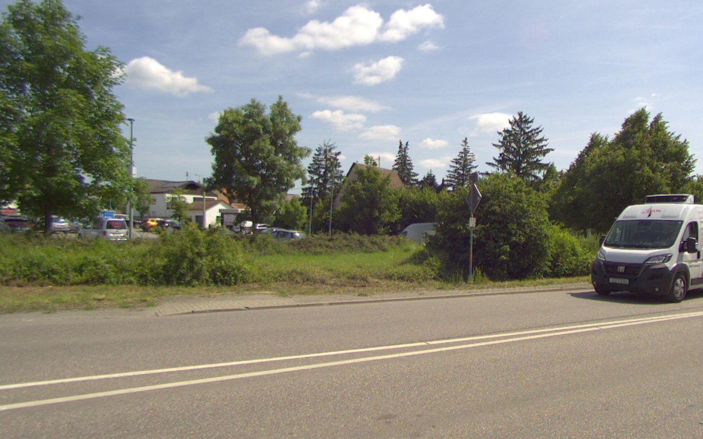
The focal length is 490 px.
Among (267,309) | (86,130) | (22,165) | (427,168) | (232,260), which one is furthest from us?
(427,168)

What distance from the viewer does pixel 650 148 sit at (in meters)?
31.3

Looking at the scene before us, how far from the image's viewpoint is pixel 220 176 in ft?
86.0

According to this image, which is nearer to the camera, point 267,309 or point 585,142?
point 267,309

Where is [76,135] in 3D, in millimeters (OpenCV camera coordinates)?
(-10889, -3188, 20411)

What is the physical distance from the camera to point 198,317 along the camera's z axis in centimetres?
826

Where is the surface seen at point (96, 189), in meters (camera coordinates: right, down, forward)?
(-10.10, -1.15, 20.24)

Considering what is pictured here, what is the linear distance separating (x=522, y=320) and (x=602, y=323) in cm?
130

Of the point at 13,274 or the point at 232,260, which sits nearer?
the point at 13,274

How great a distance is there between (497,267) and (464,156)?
2072 inches

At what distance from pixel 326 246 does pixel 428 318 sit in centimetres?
1923

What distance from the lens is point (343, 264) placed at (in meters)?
19.0

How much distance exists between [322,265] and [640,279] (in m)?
11.5

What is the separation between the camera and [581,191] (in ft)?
107

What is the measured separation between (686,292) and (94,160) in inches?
759

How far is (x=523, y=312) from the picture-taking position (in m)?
9.13

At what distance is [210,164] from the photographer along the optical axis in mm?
25783

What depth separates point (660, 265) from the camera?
1132cm

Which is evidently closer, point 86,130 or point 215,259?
point 215,259

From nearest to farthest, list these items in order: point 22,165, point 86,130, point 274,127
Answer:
point 22,165 < point 86,130 < point 274,127

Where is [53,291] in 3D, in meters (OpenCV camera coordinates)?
(-6.05, 1.42, 10.36)

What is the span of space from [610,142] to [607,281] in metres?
23.5

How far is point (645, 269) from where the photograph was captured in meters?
11.4
